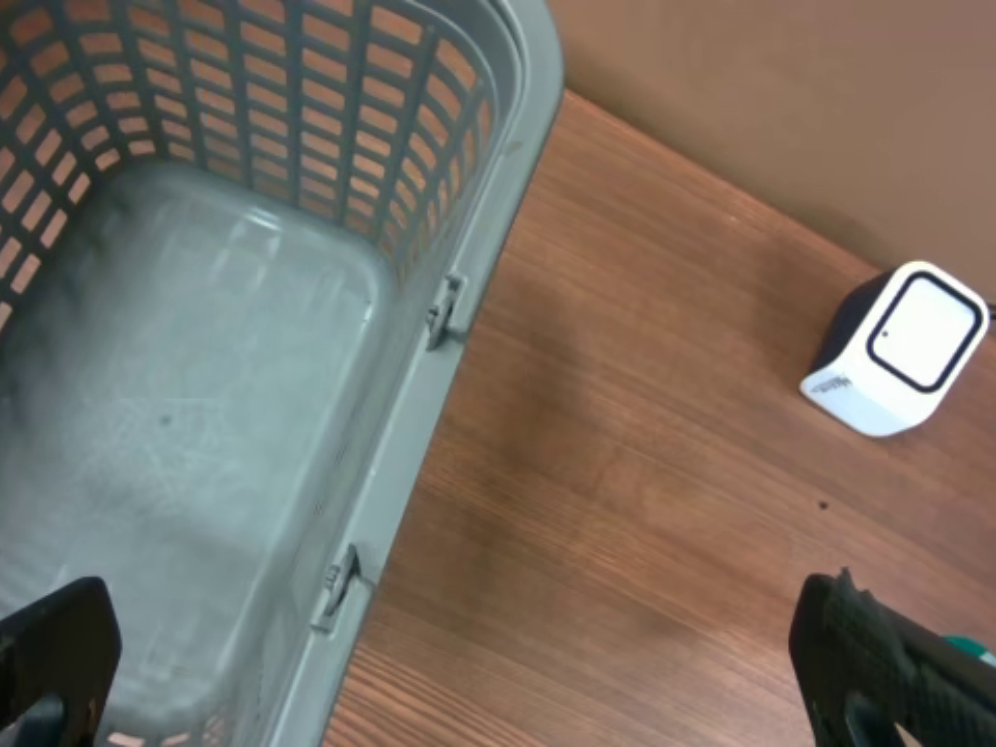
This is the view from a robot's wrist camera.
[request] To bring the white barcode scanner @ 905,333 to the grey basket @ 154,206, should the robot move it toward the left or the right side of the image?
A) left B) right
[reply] A)
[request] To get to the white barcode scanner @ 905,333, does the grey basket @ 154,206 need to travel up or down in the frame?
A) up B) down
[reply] B)
